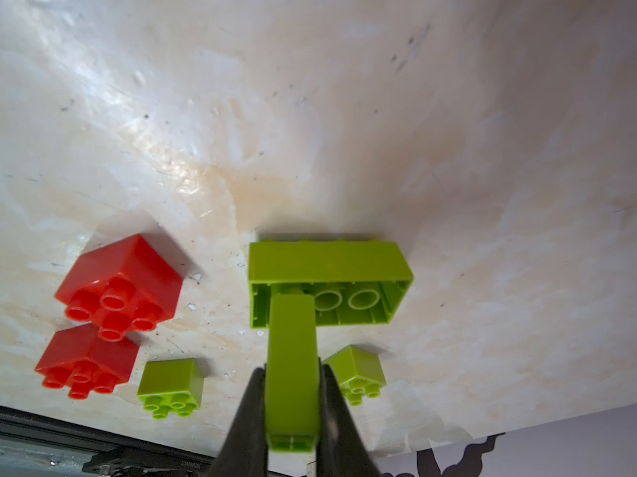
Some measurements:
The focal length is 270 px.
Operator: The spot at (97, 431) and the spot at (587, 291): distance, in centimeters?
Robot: 43.7 cm
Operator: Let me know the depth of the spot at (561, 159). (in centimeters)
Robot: 11.3 cm
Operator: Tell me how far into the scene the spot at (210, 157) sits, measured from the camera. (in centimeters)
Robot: 8.6 cm
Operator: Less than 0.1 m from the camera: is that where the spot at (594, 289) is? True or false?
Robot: False
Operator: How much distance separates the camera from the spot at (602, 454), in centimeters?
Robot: 44.4 cm
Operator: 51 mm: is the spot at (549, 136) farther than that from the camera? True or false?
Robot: True
